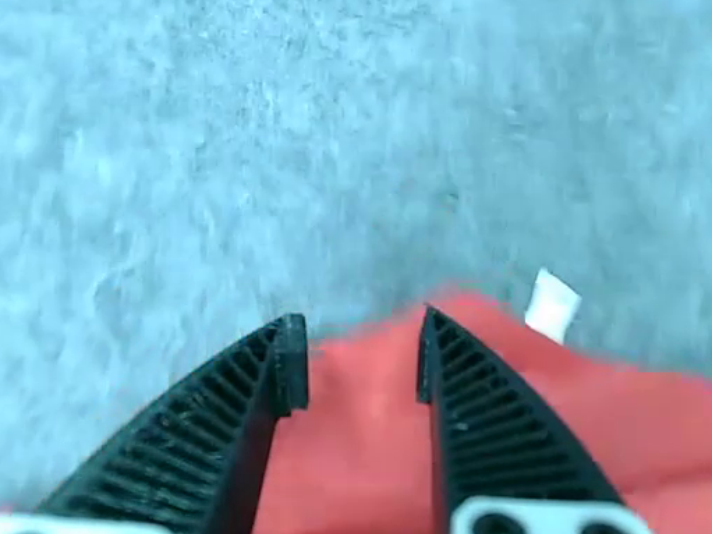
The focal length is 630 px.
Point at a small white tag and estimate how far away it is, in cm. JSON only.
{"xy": [551, 303], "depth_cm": 17.3}
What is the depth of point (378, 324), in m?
0.17
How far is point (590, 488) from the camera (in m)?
0.08
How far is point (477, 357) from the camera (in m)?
0.11
